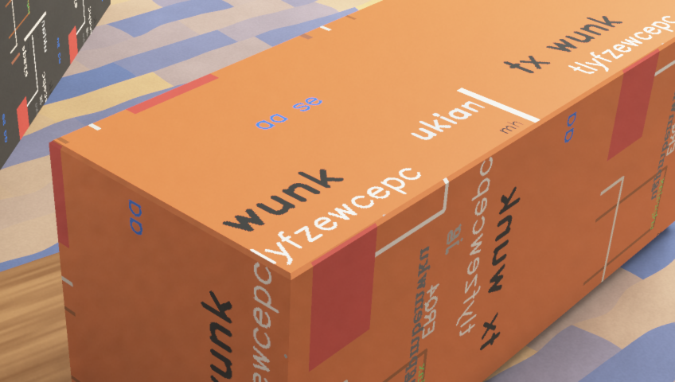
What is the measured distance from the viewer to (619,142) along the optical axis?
0.32 metres

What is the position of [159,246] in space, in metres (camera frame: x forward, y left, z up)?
(0.245, 0.037, -0.011)

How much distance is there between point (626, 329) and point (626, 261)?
0.03 m

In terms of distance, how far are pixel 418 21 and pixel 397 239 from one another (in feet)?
0.32

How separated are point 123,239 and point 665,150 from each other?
6.75 inches

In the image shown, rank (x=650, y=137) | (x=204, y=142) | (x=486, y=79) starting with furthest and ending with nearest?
(x=650, y=137)
(x=486, y=79)
(x=204, y=142)

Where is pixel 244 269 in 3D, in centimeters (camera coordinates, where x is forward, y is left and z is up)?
(22.8, 1.8, -1.5)

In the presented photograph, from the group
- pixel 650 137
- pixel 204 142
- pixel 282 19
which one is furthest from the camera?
pixel 282 19

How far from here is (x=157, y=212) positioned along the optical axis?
0.790 feet

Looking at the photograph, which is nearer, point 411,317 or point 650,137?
point 411,317

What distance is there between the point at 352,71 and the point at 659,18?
0.10m

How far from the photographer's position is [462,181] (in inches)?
10.11

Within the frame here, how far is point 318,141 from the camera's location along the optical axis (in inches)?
10.37

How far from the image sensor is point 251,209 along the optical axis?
23.8 centimetres

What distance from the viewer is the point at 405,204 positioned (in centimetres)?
24.3

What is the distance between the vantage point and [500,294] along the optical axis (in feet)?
0.97

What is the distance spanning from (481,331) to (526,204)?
35 mm

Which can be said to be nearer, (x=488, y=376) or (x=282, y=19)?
(x=488, y=376)

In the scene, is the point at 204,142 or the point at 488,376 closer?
the point at 204,142

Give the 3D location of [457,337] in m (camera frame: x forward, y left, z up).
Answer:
(0.286, -0.029, -0.036)

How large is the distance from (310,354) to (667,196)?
0.559ft

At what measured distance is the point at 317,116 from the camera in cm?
27.3

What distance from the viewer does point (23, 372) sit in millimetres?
304
